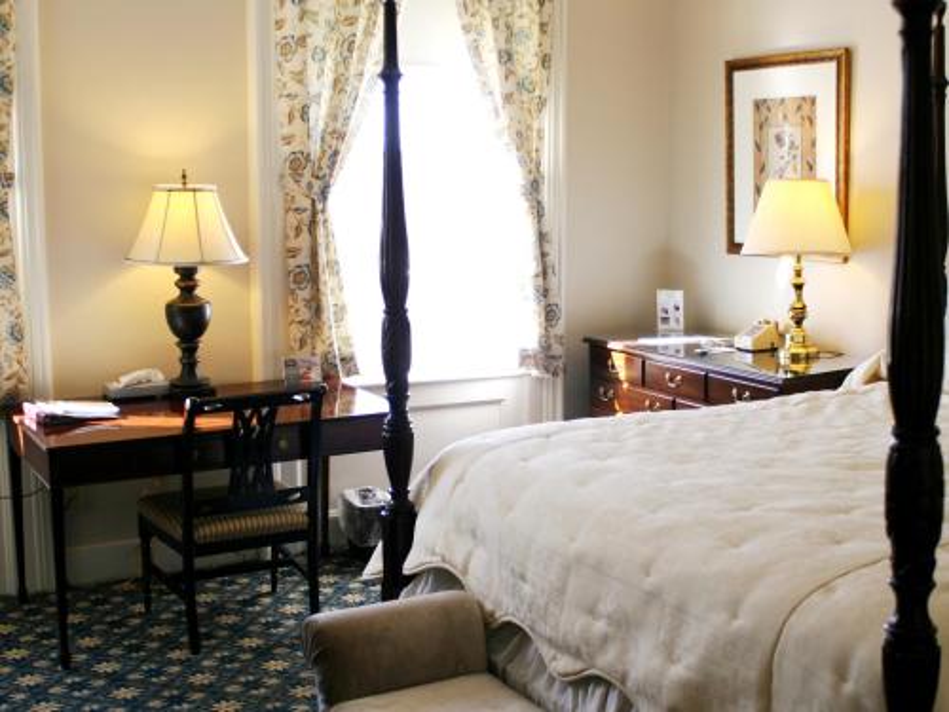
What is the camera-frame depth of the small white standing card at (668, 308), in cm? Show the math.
Edge pixels: (670, 288), (670, 334)
True size parallel to the image plane ≈ 19.9 cm
Apparent size = 334 - 288 = 46 px
Focal length ≈ 1250 px
Depth = focal length * true size / apparent size = 1250 * 19.9 / 46 = 540.8 cm
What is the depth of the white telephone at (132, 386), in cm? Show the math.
Edge pixels: (104, 388), (169, 382)
True size parallel to the image plane ≈ 22.6 cm
Apparent size = sqrt((169 - 104)^2 + (388 - 382)^2) = 65 px
Depth = focal length * true size / apparent size = 1250 * 22.6 / 65 = 434.6 cm
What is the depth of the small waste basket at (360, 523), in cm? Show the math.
Edge pixels: (364, 486), (364, 552)
True size parallel to the image plane ≈ 25.2 cm
Apparent size = 552 - 486 = 66 px
Depth = focal length * true size / apparent size = 1250 * 25.2 / 66 = 477.3 cm
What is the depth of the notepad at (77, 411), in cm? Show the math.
Edge pixels: (23, 414), (120, 409)
True size parallel to the image plane ≈ 31.0 cm
Apparent size = sqrt((120 - 23)^2 + (414 - 409)^2) = 97 px
Depth = focal length * true size / apparent size = 1250 * 31.0 / 97 = 399.5 cm
